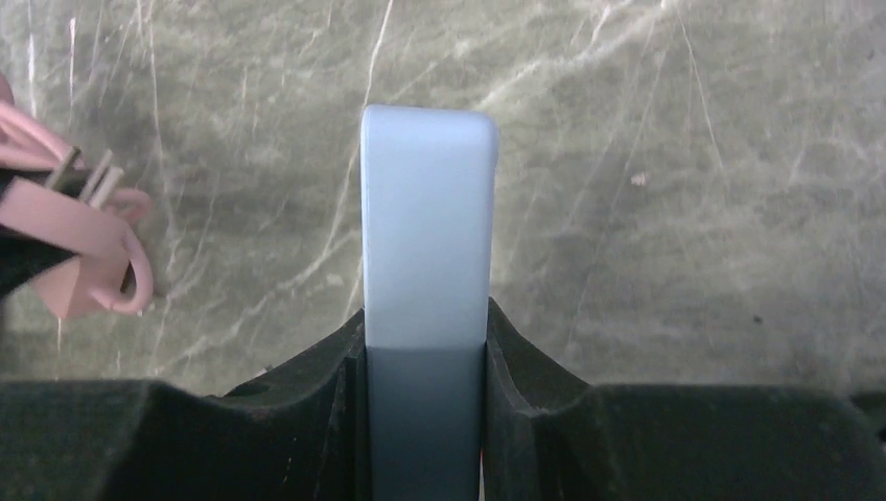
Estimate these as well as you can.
Operator: Are the parallel jaws to the left of the pink charger? Write 1 for yes and 0 for no.
Robot: 0
Operator: So to get the pink charger to the light blue socket block located at (428, 148), are we moving it closer to the camera or farther from the camera?
Robot: Closer
Operator: Looking at the picture, would you say the pink charger is left or right of the light blue socket block located at (428, 148)?
Robot: Left
